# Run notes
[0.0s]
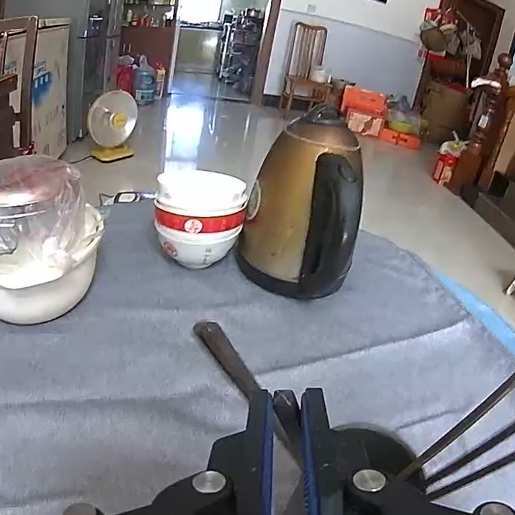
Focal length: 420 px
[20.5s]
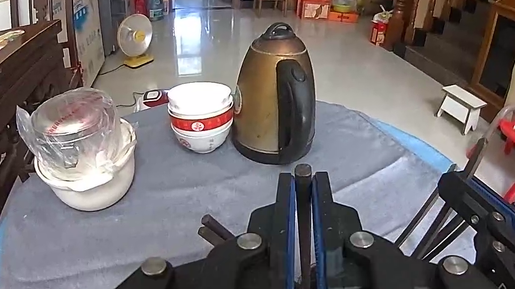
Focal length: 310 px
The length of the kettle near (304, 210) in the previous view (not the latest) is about 24.6cm.
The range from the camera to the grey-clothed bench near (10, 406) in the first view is 31.9cm.
